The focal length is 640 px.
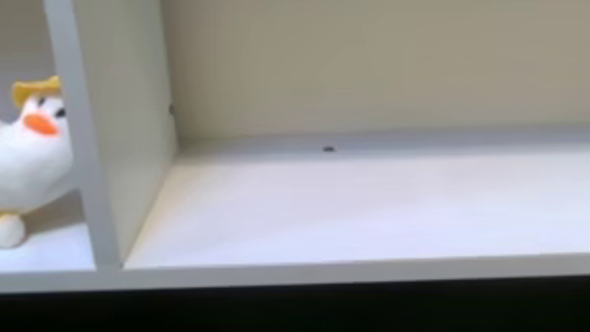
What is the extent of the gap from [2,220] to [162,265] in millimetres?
92

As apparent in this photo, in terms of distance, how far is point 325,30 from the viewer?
453mm

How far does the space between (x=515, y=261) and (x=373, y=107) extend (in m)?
0.20

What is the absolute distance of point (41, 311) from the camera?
1.424ft

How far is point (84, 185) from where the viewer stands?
0.966 feet

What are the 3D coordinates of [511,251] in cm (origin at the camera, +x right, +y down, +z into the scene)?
(10.5, 4.2, 30.8)

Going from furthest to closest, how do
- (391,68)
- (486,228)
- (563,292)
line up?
1. (391,68)
2. (563,292)
3. (486,228)

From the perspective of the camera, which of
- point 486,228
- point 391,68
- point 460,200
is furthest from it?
point 391,68

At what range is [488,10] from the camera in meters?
0.45

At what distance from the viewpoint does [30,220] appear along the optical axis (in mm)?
358

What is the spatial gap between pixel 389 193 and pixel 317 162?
66mm

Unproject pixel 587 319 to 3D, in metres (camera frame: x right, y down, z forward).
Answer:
(0.183, 0.096, 0.391)

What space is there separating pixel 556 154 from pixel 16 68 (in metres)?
0.36

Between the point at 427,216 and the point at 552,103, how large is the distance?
0.19m

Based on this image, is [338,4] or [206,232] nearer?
[206,232]

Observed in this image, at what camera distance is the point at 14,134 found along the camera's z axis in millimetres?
322

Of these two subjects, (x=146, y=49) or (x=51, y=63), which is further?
(x=51, y=63)

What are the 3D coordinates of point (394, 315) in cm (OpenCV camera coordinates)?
(6.5, 9.8, 40.7)

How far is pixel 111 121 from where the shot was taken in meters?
0.31

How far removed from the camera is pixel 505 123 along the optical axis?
1.585 ft

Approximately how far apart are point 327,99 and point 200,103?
3.59 inches

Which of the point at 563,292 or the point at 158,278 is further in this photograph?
the point at 563,292

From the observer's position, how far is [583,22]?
457 mm
